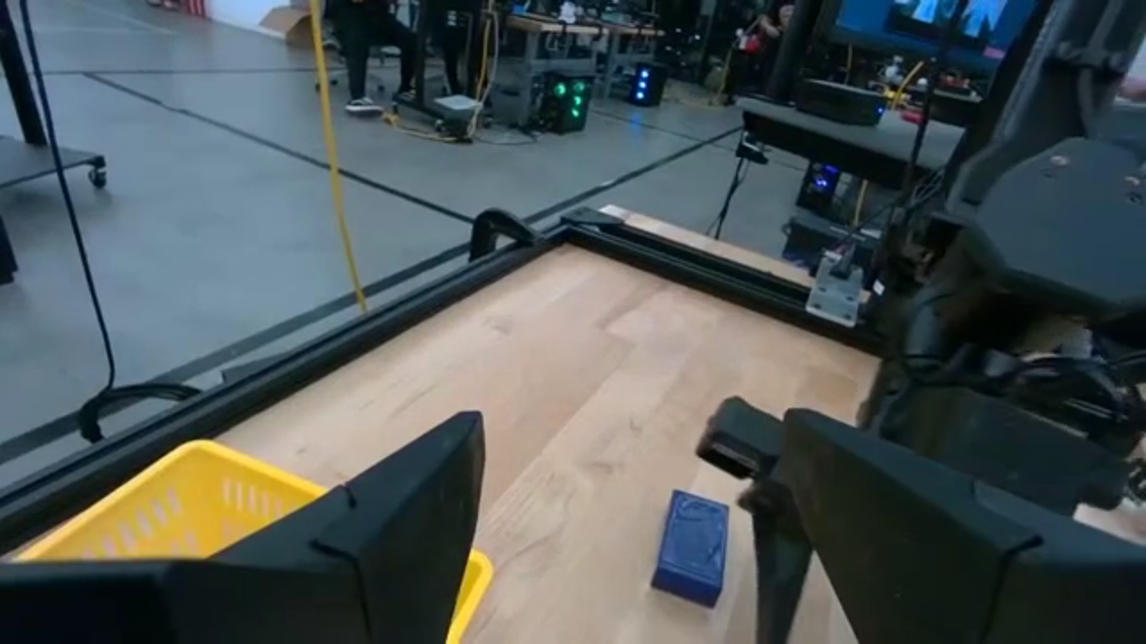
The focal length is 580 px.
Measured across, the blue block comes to 33 mm.
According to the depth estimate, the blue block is 312 mm from the camera.
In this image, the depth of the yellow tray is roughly 263 mm.
